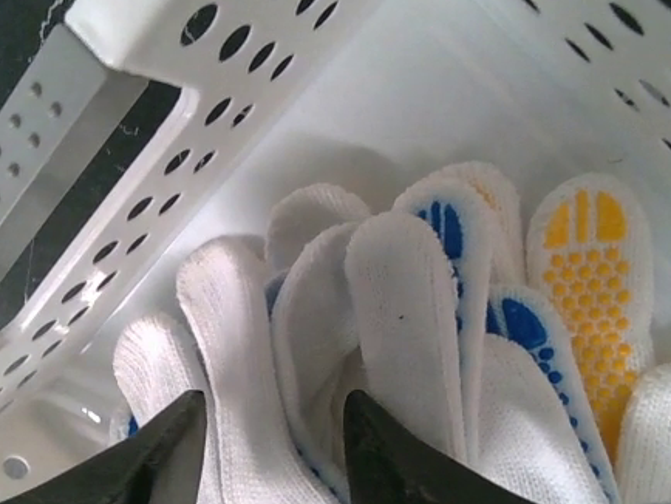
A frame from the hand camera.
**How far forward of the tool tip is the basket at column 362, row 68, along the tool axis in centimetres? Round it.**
7

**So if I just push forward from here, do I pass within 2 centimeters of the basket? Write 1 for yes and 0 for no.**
0

